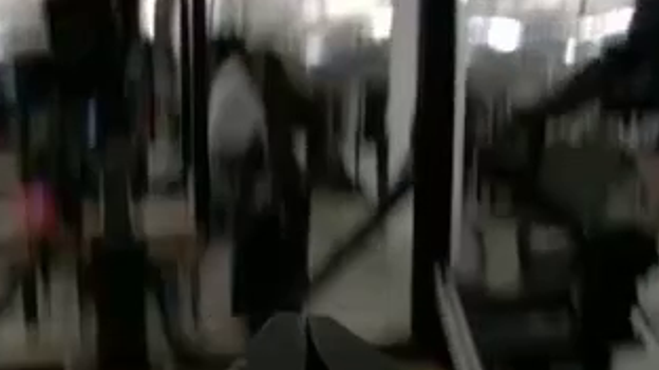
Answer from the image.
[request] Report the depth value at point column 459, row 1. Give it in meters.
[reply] About 0.806 meters
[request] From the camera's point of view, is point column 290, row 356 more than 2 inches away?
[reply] Yes
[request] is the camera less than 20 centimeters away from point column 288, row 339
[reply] Yes
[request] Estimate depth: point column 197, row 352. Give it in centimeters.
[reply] About 78.7 centimeters
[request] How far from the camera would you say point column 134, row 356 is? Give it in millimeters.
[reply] About 771 millimeters
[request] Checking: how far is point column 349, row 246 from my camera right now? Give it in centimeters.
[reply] About 84.1 centimeters
